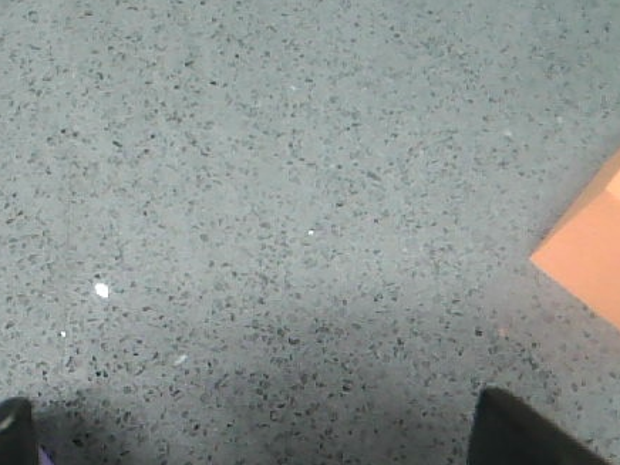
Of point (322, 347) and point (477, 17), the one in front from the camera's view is point (322, 347).
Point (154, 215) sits 27.2cm from the camera.
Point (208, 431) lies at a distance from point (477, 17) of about 21.9cm.
